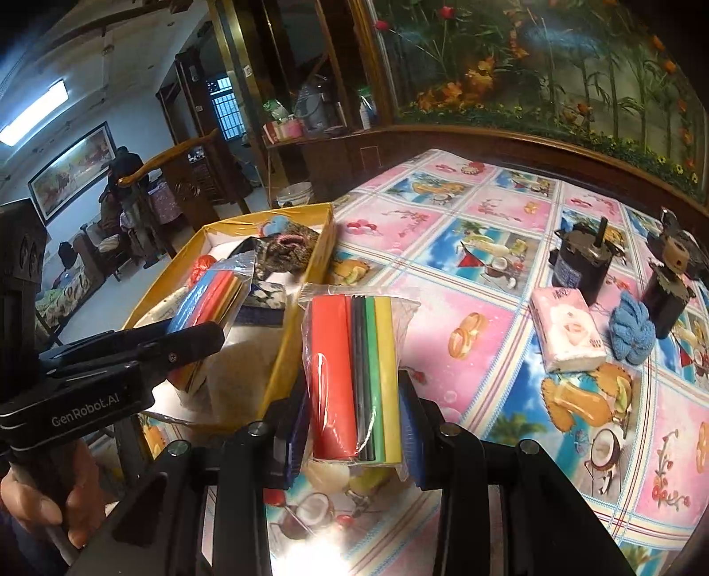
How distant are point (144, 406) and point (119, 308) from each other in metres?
3.146

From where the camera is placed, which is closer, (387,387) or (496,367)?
(387,387)

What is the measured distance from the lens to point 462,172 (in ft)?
1.626

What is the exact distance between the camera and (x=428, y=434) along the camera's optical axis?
0.241 ft

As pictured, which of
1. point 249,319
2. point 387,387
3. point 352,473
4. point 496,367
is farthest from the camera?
point 249,319

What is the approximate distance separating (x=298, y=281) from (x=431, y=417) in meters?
0.254

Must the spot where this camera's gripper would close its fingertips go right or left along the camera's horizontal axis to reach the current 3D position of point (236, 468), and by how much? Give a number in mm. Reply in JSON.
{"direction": "left", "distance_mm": 30}

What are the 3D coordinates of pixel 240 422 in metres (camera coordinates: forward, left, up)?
(0.174, 0.079, -0.084)

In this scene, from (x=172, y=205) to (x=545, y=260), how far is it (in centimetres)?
390.7

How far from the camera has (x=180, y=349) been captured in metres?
0.119

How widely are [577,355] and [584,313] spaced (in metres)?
0.045

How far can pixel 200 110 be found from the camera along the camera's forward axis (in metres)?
2.524

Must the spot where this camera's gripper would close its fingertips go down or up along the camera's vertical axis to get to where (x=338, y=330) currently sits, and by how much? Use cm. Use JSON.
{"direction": "up", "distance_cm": 2.5}

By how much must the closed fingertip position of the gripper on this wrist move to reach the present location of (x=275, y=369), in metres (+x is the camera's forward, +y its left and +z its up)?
(0.049, 0.052, -0.007)

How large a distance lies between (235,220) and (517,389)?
1.422 feet

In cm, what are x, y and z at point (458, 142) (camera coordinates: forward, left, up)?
(107.5, -52.9, 79.4)

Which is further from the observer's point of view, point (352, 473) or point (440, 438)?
point (352, 473)

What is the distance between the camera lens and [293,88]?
5.474 ft

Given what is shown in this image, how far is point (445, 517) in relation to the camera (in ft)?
0.145

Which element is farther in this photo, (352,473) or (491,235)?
(491,235)

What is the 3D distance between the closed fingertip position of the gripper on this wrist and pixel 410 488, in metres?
0.087

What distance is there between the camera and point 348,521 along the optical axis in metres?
0.131

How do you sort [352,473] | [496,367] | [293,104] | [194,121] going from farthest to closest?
[194,121] → [293,104] → [496,367] → [352,473]

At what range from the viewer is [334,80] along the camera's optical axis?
1.358m

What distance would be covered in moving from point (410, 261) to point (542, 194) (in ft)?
1.097

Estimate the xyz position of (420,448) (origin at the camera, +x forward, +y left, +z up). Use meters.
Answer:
(0.069, -0.020, -0.041)

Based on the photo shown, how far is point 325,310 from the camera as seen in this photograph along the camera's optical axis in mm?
134
